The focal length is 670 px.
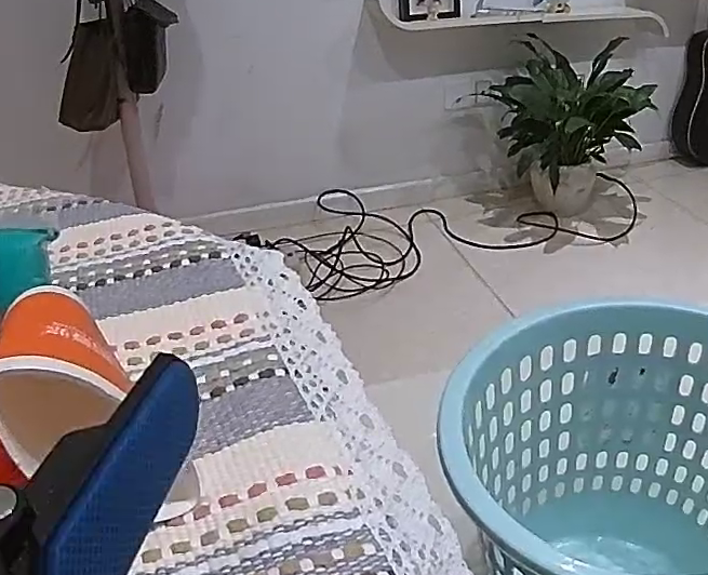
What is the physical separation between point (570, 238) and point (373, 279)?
579mm

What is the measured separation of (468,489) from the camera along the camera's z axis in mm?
336

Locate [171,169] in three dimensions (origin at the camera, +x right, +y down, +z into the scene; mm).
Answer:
(-530, -323, 1845)

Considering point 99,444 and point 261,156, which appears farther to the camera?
point 261,156

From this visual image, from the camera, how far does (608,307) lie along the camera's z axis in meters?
0.467

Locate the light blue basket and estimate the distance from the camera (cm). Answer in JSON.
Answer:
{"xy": [617, 502], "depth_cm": 53.4}

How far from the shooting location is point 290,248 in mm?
1850

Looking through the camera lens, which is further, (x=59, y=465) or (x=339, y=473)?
(x=339, y=473)

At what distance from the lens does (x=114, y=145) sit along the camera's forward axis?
175.9 cm

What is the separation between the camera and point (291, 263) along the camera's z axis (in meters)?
1.793

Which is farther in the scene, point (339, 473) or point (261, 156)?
point (261, 156)

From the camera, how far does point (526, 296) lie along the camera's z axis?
1594mm

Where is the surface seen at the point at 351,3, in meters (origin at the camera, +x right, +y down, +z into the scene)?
(-0.022, -0.777, 1.726)

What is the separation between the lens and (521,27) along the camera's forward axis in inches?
73.37

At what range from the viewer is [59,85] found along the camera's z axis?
1640 millimetres

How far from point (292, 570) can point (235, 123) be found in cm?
171.6

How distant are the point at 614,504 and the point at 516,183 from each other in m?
1.659

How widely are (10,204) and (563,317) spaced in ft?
1.453
